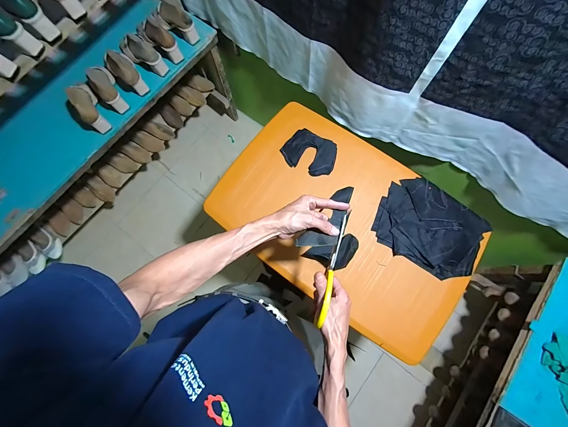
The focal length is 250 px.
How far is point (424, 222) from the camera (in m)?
0.72
